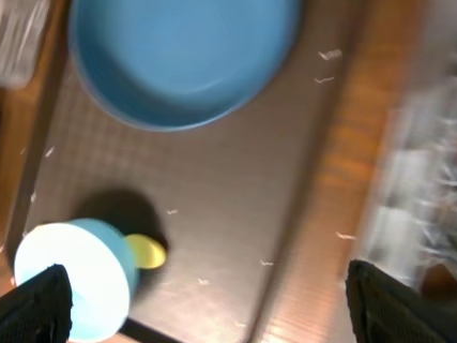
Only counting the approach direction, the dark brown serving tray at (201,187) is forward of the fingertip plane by 23.0 centimeters.
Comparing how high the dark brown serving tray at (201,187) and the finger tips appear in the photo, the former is higher.
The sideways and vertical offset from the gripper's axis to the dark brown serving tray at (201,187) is 0.2 centimeters to the left and 9.0 centimeters down.
